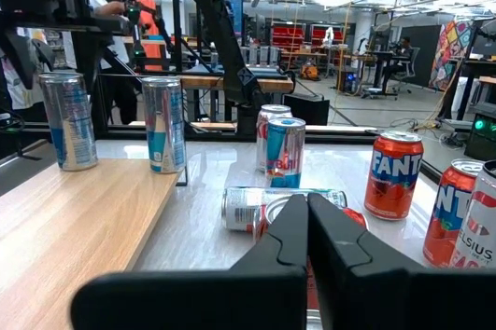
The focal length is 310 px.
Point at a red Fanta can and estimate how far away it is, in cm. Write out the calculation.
Location: (397, 158)
Edges: (385, 218), (401, 132)
Size in the image = √((401 - 385)² + (218 - 132)²) = 87 px
Actual size ≈ 12.5 cm
Distance from the camera = focal length · actual size / size in the image = 310 · 12.5 / 87 = 44.5 cm
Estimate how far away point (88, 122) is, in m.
0.444
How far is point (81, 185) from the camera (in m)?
0.384
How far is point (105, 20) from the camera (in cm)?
41.6
